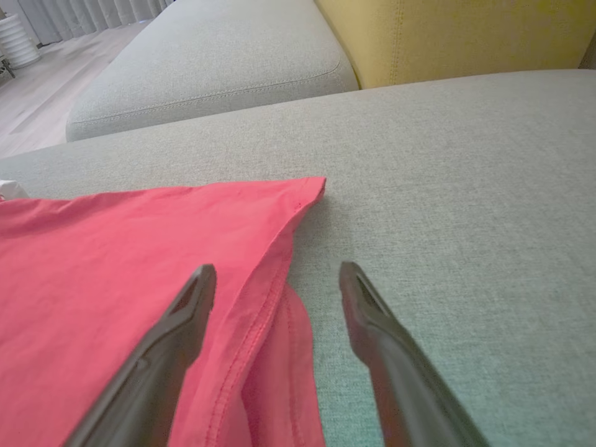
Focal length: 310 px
Check whether the distance from the camera to the yellow cushion near x=465, y=30 is below 70 cm.
Answer:
Yep.
Work out how far the spot at pixel x=516, y=301 is from the camera's viewpoint. [cm] Roughly is fine. Number only.
Answer:
16
Taking depth into account, what's the distance between the garment near x=61, y=298 and the spot at pixel x=509, y=52? [cm] Roughly is fine. Number only.
Answer:
59
Pick the nearer of the garment near x=61, y=298 and the spot at pixel x=368, y=148.
Answer:
garment near x=61, y=298
